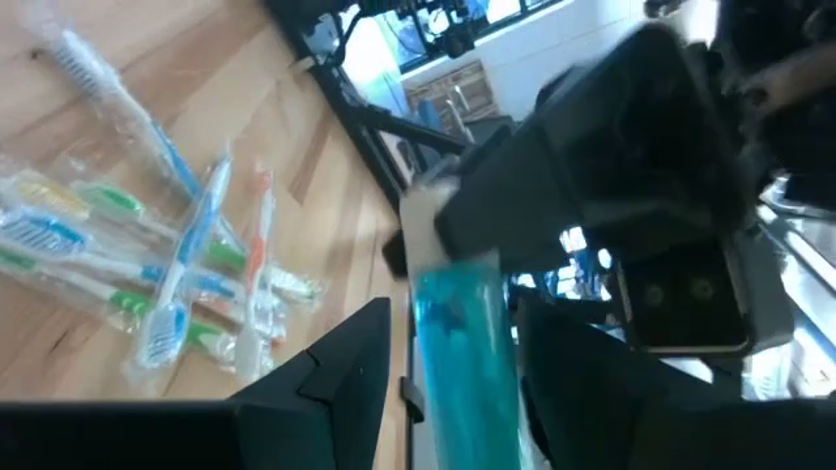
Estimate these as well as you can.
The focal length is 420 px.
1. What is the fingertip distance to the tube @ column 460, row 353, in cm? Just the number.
1.3
